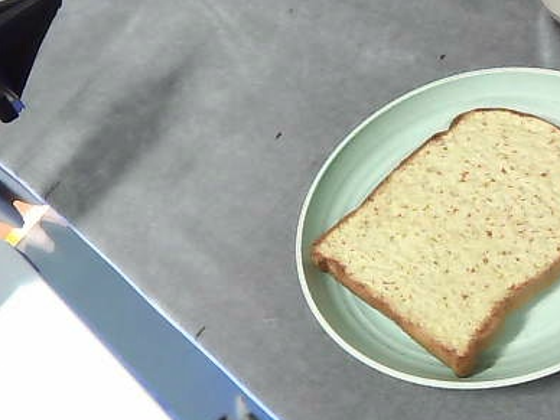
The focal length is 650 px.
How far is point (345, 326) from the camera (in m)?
0.368
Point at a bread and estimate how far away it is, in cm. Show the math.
Pixel: (492, 207)
Endpoints: (386, 314), (555, 126)
Apparent span = sqrt((555 - 386)**2 + (314 - 126)**2) = 253 px
Physical span ~ 14.1 cm
Distance from the camera = focal length * physical span / apparent span = 650 * 14.1 / 253 = 36.2 cm
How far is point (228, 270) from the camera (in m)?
0.442
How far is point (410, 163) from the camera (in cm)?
38.8
